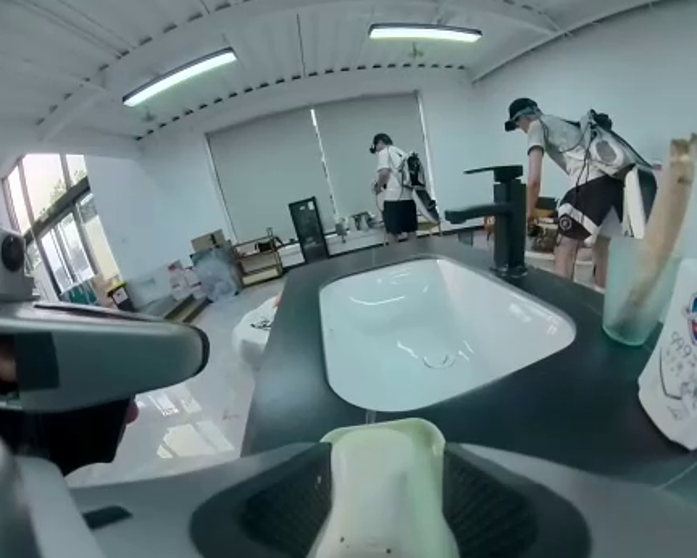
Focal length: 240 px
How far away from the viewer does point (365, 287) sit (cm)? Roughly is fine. around 55 cm
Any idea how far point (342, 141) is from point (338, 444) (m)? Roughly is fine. around 4.23 m
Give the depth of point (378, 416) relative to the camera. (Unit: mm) around 165 mm
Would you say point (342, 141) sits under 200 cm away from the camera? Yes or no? no
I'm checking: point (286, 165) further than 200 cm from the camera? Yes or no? yes
